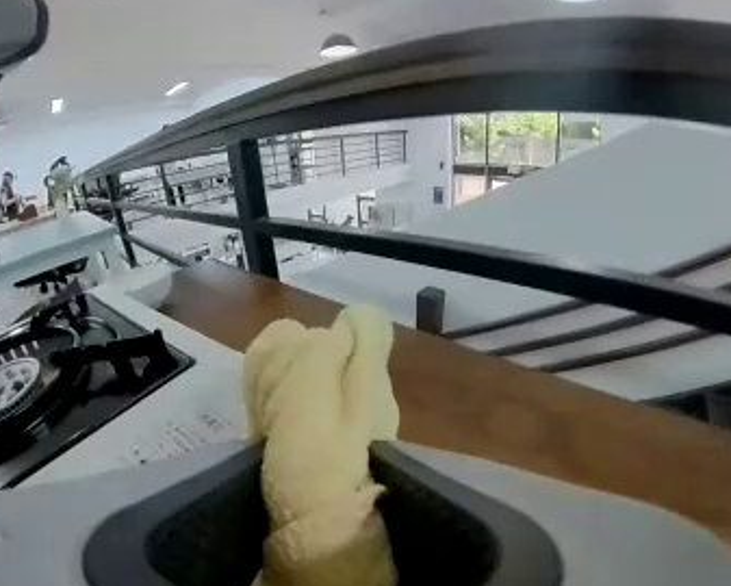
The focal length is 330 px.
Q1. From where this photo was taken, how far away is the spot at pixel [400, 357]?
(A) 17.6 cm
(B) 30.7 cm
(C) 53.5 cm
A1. B

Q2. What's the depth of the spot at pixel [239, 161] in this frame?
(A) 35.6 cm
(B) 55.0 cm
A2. B

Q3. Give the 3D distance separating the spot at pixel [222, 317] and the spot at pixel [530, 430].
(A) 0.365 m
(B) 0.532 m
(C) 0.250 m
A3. A

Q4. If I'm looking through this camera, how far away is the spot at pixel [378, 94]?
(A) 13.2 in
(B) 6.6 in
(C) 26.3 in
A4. A

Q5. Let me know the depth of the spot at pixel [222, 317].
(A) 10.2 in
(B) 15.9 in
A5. B

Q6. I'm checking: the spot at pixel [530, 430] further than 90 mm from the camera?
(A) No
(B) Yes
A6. B

